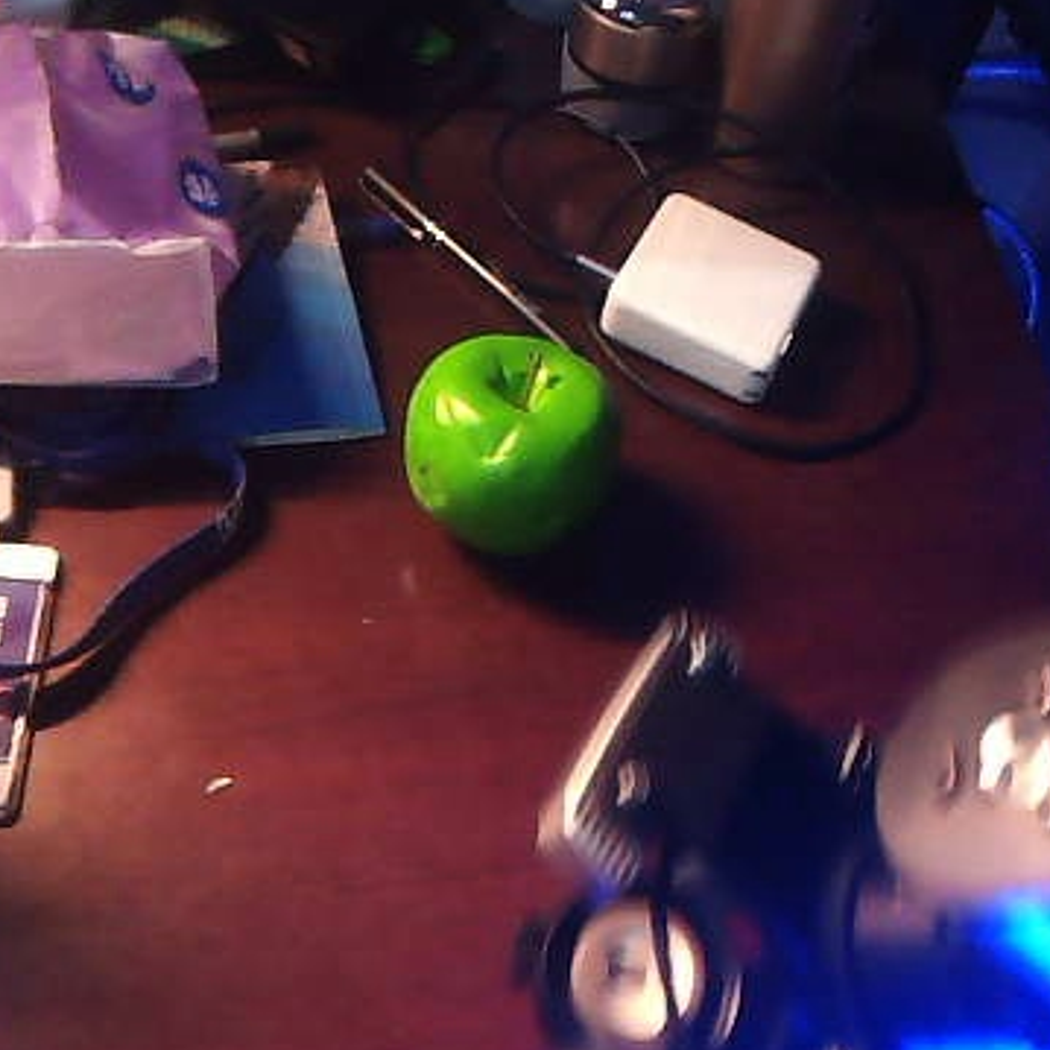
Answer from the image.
Let me know whether the green apple @ (x=510, y=443) exceeds 20 cm in width. Answer in JSON.
Answer:
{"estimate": false}
Estimate the real-world distance between the white charger @ (x=709, y=293) and the purple tissue pack @ (x=51, y=209). [centimeters] A rough figure will do. Answer in JSON.
Answer:
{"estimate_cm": 26}
